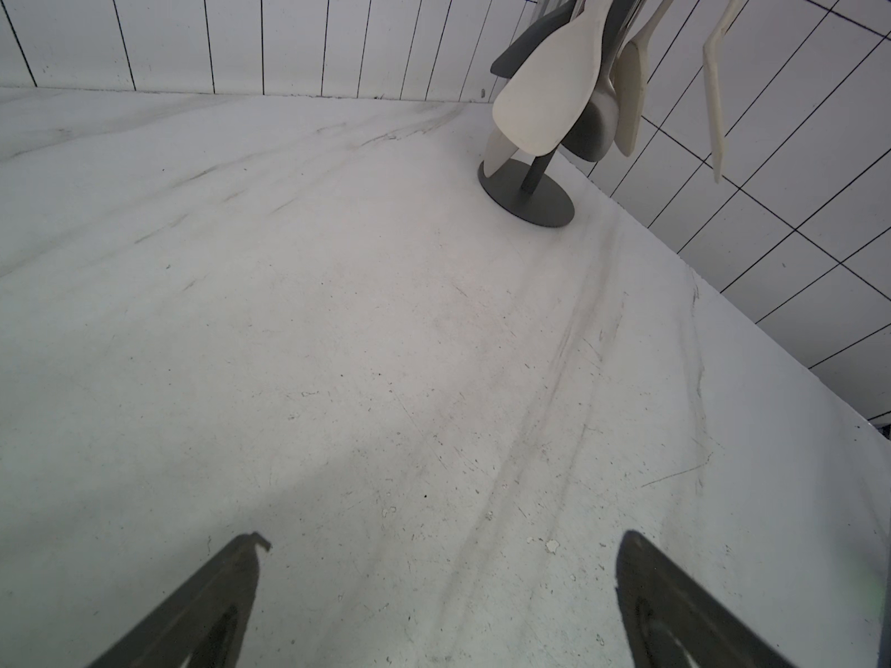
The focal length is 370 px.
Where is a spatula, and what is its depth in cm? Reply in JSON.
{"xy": [539, 105], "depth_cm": 38.5}
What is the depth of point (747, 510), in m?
0.296
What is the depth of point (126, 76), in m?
0.382
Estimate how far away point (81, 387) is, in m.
0.199
